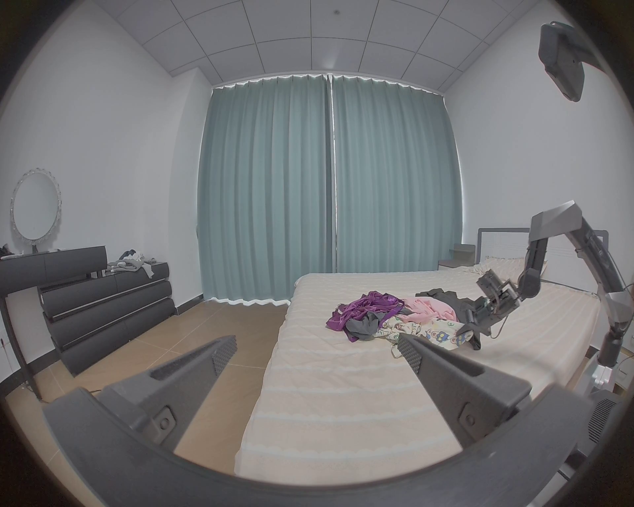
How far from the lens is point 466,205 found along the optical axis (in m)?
1.705

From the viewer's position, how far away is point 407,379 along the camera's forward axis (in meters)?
0.326

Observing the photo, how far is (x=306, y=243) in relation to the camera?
5.983 ft

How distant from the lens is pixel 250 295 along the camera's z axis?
6.297ft

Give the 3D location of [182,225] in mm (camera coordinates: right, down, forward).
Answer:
(-1428, -303, 1535)

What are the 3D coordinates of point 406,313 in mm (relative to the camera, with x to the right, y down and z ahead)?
(329, 218, 562)

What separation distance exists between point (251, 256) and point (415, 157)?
2.275m

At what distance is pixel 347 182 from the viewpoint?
5.732 feet

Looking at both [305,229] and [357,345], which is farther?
[305,229]

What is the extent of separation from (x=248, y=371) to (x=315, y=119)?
2.421 meters

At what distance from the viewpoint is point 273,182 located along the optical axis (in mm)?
1754

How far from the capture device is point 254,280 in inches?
75.06

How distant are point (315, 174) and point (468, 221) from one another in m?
1.979

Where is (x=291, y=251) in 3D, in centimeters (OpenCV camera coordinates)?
(-26.9, -2.8, 184.3)

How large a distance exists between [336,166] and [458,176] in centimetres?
166.1

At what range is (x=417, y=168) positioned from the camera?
1728 mm

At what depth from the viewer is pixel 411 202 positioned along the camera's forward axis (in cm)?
177.5

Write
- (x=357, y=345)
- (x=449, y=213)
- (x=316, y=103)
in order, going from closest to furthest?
1. (x=357, y=345)
2. (x=316, y=103)
3. (x=449, y=213)

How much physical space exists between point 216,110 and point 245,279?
7.345 feet

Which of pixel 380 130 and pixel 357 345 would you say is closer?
pixel 357 345

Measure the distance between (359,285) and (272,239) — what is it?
1101 mm

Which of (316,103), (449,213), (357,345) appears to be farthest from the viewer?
(449,213)
